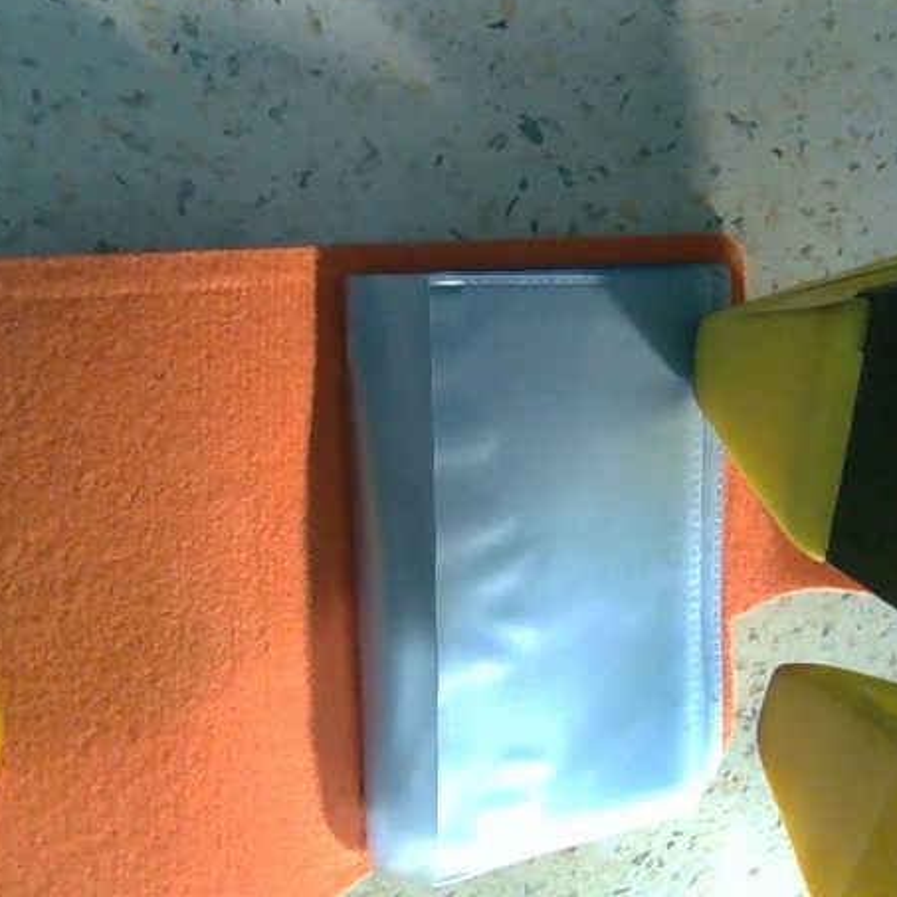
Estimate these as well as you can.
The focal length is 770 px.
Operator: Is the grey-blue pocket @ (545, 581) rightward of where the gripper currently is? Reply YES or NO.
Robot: YES.
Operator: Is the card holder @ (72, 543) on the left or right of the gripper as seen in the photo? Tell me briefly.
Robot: The side of the gripper that the card holder @ (72, 543) is on is the left.
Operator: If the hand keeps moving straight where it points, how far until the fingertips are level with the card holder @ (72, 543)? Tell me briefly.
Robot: Looking down the gripper's axis, the fingertips are behind the card holder @ (72, 543) by 1.5 cm.
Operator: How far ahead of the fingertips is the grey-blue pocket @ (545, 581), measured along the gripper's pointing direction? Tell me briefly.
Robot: The axial distance from the jaws to the grey-blue pocket @ (545, 581) is 2.9 cm.
